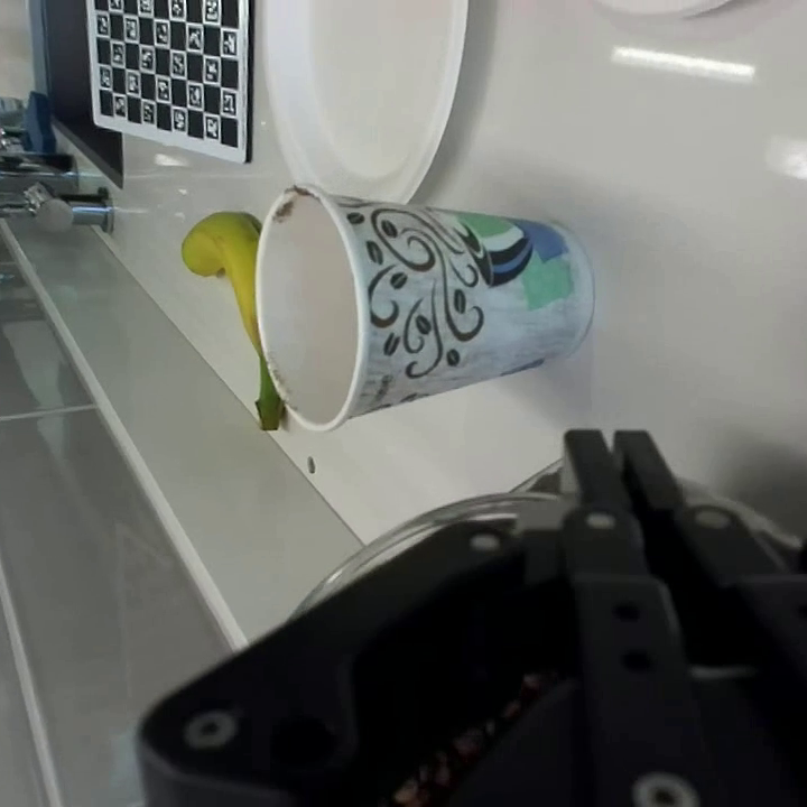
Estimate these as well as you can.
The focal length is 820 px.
With respect to the paper cup, where is the small white plate at (362,54) in depth from the camera: farther or closer? Return JSON. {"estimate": "farther"}
Based on the photo, is the paper cup narrow enough to grip with fingers that open to 16 centimetres? Return JSON. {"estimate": true}
Taking the paper cup as the starting point, is the small white plate at (362,54) up or down in the frame? Return JSON. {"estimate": "up"}
